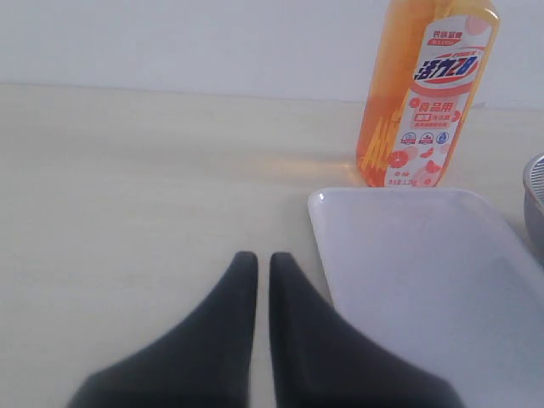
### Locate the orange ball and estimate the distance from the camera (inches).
not in view

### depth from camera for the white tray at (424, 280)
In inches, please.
14.3

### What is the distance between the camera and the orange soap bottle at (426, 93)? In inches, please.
16.0

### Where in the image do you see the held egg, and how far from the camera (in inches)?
not in view

